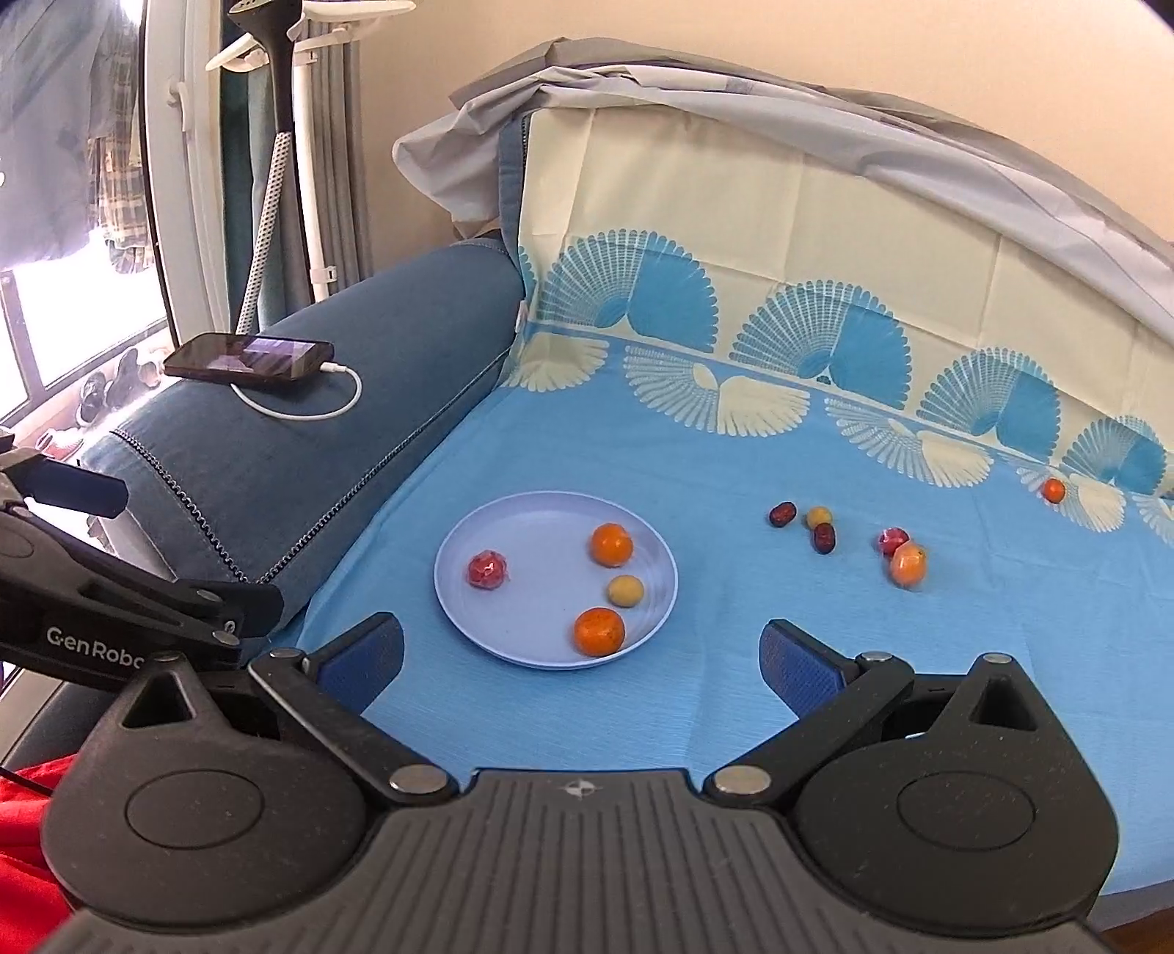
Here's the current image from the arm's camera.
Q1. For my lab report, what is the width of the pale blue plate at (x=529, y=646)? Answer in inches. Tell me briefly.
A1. The pale blue plate at (x=529, y=646) is roughly 7.9 inches across.

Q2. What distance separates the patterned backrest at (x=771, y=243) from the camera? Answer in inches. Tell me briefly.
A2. Seen from the camera, the patterned backrest at (x=771, y=243) lies at a depth of 26.9 inches.

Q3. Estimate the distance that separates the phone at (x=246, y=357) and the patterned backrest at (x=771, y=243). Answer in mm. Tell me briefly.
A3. The 3D distance between the phone at (x=246, y=357) and the patterned backrest at (x=771, y=243) comes to 665 millimeters.

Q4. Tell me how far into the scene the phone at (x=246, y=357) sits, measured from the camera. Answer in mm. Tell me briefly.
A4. The phone at (x=246, y=357) is at a depth of 412 millimeters.

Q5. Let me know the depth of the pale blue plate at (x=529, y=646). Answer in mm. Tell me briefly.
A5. The pale blue plate at (x=529, y=646) appears at a camera distance of 405 millimeters.

